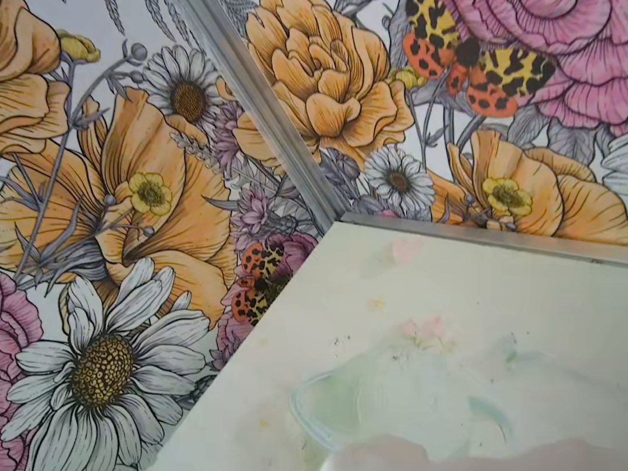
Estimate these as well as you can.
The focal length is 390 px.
Of the spot at (501, 176) and the spot at (625, 322), which lies nearer to the camera? the spot at (625, 322)
am i right that the spot at (7, 301) is further from camera than the spot at (473, 423) yes
What's the extra depth of the spot at (150, 137) beyond the spot at (252, 449)? 9.9 centimeters
